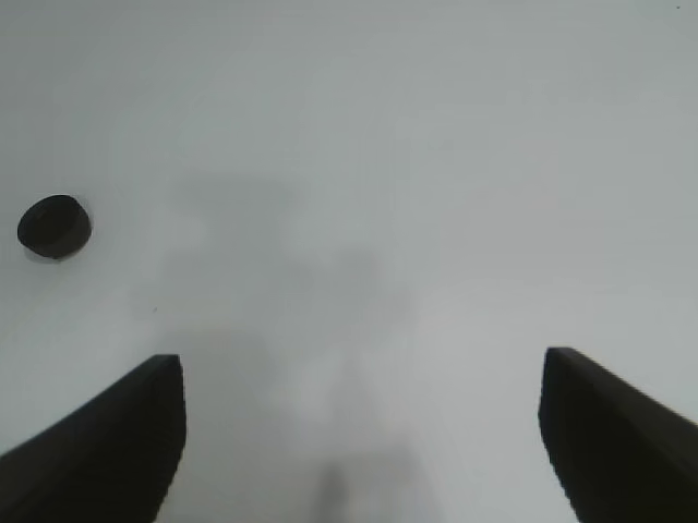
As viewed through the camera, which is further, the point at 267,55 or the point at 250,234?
the point at 267,55

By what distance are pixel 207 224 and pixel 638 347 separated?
30.3cm

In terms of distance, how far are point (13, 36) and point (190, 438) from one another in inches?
17.28

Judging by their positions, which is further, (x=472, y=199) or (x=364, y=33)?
(x=364, y=33)

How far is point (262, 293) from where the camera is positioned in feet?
1.237

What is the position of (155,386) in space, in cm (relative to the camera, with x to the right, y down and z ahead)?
(-3.7, 2.7, 10.5)

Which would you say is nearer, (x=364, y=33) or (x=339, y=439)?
(x=339, y=439)

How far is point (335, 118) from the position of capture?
17.86 inches

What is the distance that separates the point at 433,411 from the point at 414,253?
109mm

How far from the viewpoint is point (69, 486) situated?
75 mm

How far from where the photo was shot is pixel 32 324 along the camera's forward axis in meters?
0.377

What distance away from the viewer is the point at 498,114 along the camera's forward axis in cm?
44.5

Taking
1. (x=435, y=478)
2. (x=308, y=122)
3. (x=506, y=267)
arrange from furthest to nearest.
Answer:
1. (x=308, y=122)
2. (x=506, y=267)
3. (x=435, y=478)

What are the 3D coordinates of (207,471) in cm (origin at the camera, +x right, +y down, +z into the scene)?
(-8.3, 13.4, 32.1)

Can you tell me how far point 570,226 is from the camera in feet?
1.275

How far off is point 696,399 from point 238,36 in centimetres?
45.9

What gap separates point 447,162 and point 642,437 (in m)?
0.354

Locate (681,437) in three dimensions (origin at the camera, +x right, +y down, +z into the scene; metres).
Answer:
(0.049, 0.029, 0.081)

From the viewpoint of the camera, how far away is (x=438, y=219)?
1.305ft

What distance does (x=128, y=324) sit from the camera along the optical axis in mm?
372

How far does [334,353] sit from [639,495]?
0.904 feet

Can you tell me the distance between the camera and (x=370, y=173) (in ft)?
1.387

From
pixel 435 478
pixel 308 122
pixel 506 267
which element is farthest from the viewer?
pixel 308 122
